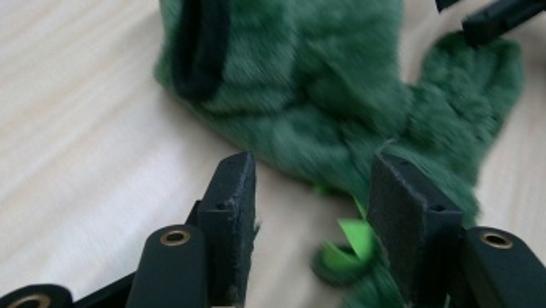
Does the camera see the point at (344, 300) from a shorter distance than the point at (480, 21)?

yes

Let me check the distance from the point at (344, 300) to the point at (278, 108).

9.3 cm

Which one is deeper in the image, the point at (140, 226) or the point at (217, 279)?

the point at (140, 226)

